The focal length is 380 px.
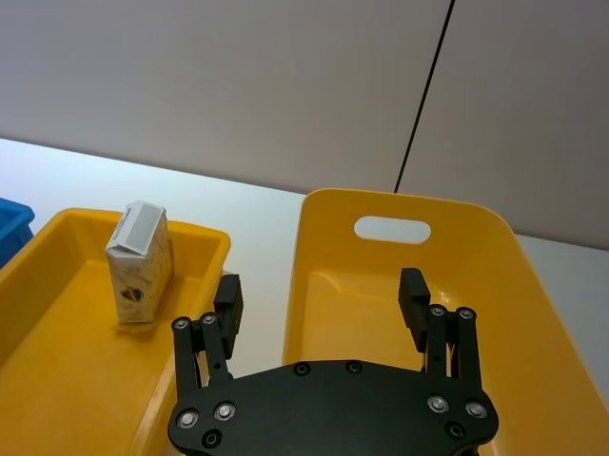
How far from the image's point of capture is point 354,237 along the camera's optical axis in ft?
1.341

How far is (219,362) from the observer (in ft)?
0.441

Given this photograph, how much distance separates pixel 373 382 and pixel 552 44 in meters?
0.431

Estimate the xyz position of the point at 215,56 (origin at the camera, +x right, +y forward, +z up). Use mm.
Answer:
(-110, 450, 207)

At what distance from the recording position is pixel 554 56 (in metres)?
0.392

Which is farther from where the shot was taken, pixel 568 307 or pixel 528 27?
pixel 568 307

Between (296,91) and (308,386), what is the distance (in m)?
0.414

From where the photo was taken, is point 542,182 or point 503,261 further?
point 542,182

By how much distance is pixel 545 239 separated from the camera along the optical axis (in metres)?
0.552

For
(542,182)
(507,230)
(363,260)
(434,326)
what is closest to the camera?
(434,326)

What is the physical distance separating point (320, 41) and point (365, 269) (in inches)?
10.44

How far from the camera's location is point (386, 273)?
438mm

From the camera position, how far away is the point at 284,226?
0.499 m

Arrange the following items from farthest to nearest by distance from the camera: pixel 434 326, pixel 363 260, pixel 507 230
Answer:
pixel 363 260 → pixel 507 230 → pixel 434 326

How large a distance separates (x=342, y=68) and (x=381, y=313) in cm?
28.4

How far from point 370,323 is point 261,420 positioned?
1.024 ft

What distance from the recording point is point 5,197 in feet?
1.576

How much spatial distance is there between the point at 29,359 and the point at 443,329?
1.176ft

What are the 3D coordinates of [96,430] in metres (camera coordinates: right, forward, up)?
(-0.167, 0.294, -0.162)

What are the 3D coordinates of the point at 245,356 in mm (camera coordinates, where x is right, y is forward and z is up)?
(-58, 358, -125)

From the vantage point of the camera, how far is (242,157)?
544 mm

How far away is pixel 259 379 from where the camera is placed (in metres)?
0.117

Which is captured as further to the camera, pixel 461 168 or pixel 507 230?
pixel 461 168
